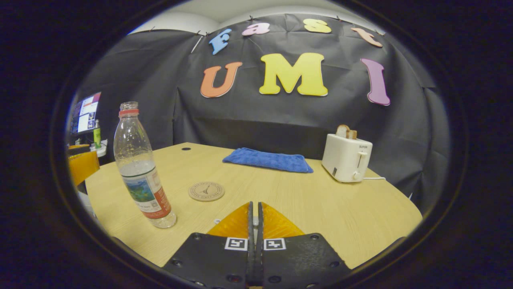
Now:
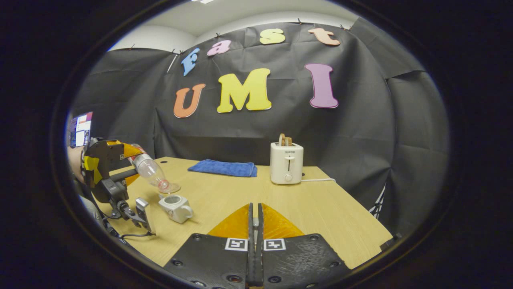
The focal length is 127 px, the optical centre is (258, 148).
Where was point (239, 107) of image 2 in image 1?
[288, 90]
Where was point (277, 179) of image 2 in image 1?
[343, 176]
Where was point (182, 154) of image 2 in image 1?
[207, 140]
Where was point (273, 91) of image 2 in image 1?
[328, 78]
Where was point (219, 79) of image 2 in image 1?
[262, 58]
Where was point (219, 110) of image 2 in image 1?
[261, 90]
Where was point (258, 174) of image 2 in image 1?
[313, 169]
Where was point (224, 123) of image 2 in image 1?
[268, 106]
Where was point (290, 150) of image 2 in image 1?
[363, 144]
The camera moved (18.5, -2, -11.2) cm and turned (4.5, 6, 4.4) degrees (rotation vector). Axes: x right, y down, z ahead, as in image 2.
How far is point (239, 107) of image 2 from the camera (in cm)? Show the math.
Match in image 1: (288, 90)
Lens distortion: too large to triangulate
Depth ≈ 73.3 cm
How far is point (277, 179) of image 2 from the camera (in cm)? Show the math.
Match in image 1: (343, 176)
Lens distortion: too large to triangulate
Depth ≈ 48.3 cm
